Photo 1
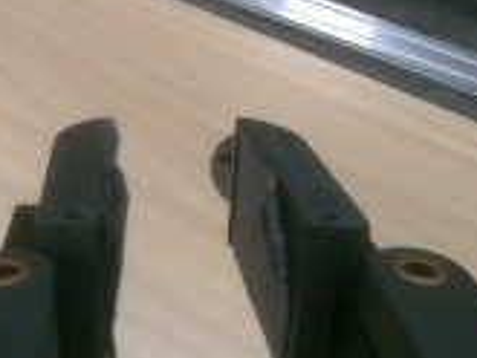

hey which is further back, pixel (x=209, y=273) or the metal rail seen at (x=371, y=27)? the metal rail seen at (x=371, y=27)
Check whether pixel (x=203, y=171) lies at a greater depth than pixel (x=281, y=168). yes
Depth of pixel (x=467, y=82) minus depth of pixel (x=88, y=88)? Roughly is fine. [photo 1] roughly 852 mm
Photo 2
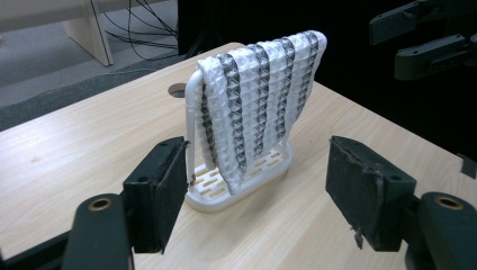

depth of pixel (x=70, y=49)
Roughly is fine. roughly 1701 mm
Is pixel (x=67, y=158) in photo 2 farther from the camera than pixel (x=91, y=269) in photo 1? yes
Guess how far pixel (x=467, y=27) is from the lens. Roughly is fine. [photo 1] roughly 1277 mm
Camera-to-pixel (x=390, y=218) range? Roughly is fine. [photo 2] roughly 69 mm
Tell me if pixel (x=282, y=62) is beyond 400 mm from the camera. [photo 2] no
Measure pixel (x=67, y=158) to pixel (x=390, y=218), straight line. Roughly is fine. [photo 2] roughly 389 mm
